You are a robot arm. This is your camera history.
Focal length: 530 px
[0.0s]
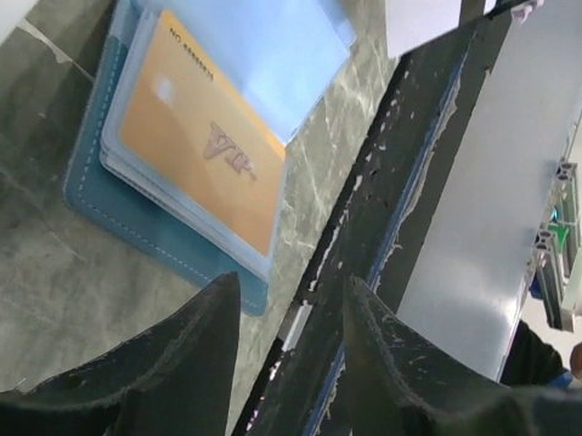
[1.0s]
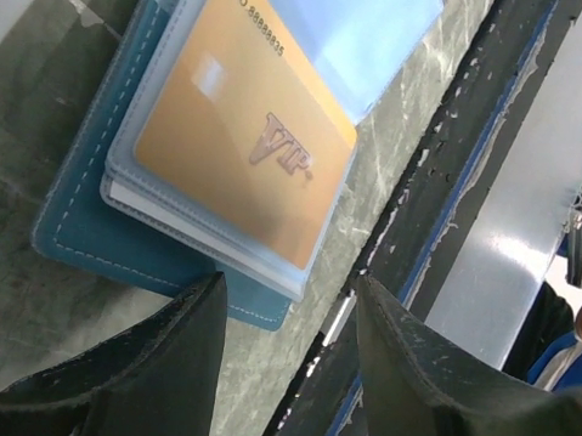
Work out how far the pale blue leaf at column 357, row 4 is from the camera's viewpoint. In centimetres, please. Approx. 16.7 centimetres
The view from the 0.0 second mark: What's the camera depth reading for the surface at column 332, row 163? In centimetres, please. Approx. 29.3 centimetres
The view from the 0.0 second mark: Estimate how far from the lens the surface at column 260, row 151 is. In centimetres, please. Approx. 21.9 centimetres
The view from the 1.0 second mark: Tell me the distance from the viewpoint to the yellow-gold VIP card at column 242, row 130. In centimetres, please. Approx. 13.6 centimetres
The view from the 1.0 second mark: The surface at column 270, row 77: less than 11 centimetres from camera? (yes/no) No
